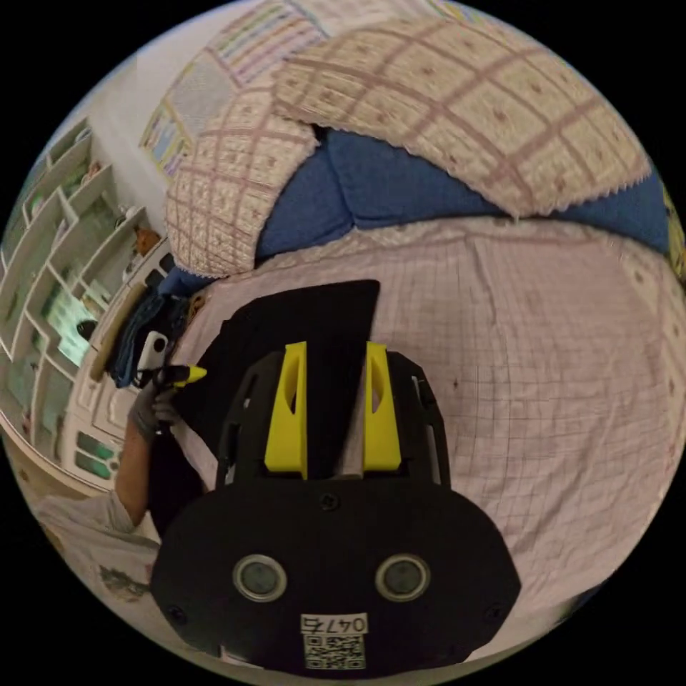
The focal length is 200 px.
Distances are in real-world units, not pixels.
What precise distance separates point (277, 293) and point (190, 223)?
0.905 metres

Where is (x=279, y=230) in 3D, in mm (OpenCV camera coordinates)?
(-285, -511, 753)

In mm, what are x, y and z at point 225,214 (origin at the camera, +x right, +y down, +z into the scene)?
(-577, -648, 734)

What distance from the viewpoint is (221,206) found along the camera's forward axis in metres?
0.715

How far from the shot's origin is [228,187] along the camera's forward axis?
64.8 cm

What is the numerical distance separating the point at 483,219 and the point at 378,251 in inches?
14.77

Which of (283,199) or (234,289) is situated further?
(234,289)

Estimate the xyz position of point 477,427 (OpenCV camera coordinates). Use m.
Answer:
(0.192, 0.113, 0.245)

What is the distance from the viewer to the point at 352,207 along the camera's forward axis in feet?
2.156

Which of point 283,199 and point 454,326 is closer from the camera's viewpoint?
point 454,326

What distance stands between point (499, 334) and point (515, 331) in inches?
1.25

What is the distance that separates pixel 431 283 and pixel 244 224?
843 millimetres

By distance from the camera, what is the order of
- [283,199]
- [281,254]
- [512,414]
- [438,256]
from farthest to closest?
[281,254]
[283,199]
[438,256]
[512,414]

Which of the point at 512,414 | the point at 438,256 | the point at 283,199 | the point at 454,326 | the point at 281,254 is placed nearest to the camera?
the point at 512,414

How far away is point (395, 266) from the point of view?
1.654ft

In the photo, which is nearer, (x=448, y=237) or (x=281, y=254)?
(x=448, y=237)

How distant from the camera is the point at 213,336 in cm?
78.5

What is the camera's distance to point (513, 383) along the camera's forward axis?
24.6cm

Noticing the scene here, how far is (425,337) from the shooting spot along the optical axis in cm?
36.0

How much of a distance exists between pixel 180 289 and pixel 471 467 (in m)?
1.927

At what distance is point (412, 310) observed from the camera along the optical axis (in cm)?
40.5

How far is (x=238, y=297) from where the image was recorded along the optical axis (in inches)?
34.09

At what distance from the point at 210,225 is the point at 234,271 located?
0.966 feet
